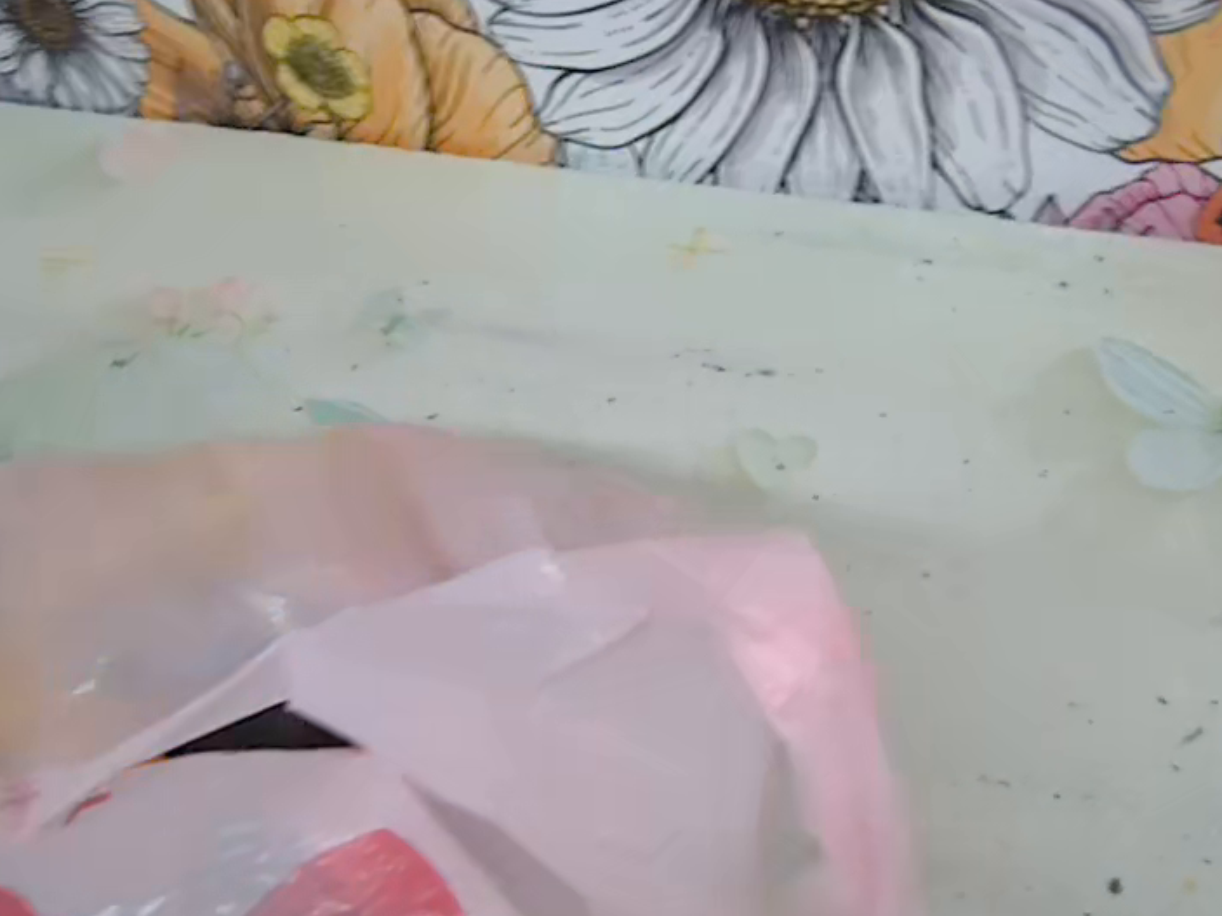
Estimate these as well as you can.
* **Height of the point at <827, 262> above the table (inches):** 0
